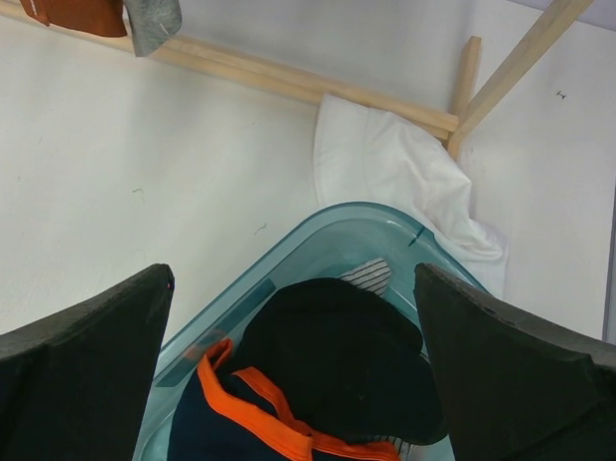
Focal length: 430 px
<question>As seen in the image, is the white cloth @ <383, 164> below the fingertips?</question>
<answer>no</answer>
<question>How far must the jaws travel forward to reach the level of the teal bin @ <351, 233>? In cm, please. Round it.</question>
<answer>approximately 15cm</answer>
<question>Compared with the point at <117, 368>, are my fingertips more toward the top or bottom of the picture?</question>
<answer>top</answer>
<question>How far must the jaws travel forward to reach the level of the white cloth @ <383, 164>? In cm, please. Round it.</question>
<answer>approximately 25cm</answer>
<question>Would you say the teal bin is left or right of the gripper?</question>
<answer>right</answer>
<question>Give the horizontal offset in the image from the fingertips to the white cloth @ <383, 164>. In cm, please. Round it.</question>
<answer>9cm to the right</answer>
